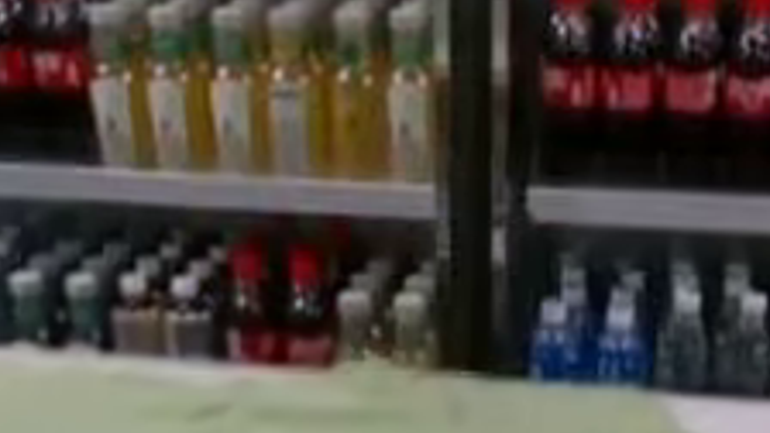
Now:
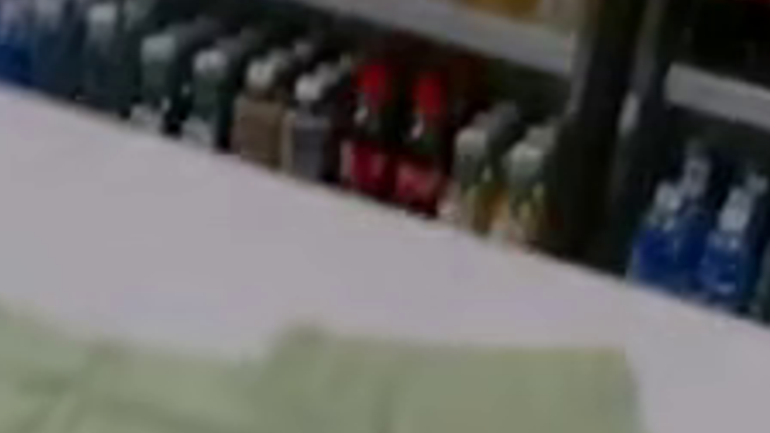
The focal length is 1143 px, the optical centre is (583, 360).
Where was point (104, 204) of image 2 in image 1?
[25, 428]
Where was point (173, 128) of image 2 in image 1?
[54, 349]
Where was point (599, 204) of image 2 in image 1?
[489, 333]
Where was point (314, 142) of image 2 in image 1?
[199, 338]
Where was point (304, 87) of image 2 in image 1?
[179, 286]
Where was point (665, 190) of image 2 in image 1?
[548, 306]
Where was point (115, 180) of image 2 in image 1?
[29, 403]
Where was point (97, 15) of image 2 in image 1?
out of view
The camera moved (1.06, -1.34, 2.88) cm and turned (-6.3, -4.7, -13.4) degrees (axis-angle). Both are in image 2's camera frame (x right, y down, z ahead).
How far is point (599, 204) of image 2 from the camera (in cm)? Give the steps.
Same point in image 1: (489, 333)
Lens distortion: small
Corrected for the turn = (489, 333) rotated by (6.3, 4.7, 13.4) degrees = (605, 197)
Shift in y = 197 − 204 = -7 px, too small to triangulate
Depth ≈ 134.9 cm
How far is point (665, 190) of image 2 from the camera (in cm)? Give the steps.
Same point in image 1: (548, 306)
Lens distortion: small
Corrected for the turn = (548, 306) rotated by (6.3, 4.7, 13.4) degrees = (670, 184)
Shift in y = 184 − 190 = -6 px, too small to triangulate
Depth ≈ 137.4 cm
